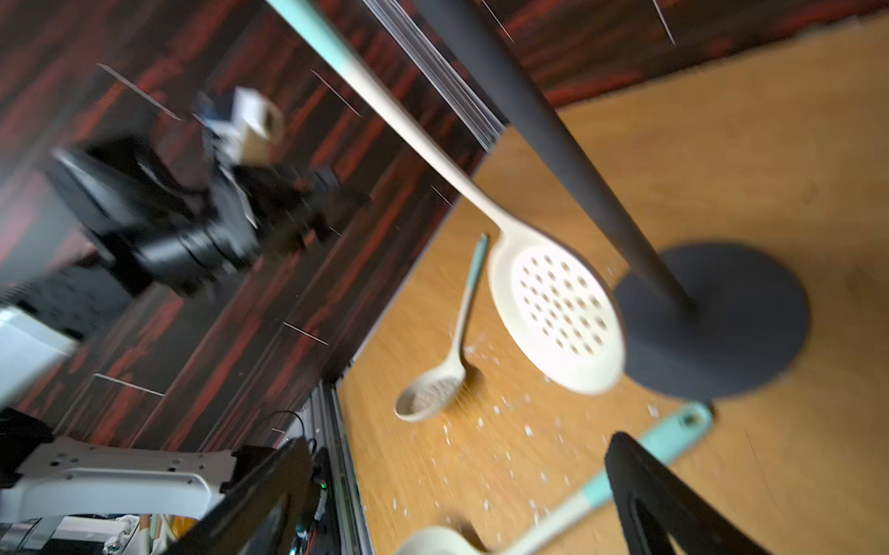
Q1. Where does the pole located at (554, 144) sit, left or right, with respect to the gripper?
A1. right

Q2. Based on the hand-eye camera, up or down to aim at the pole located at (554, 144)?
A2. up

Q3. fingertips to the pole located at (554, 144), forward component along the gripper's axis only in cm? Digits only.
A3. 10.8

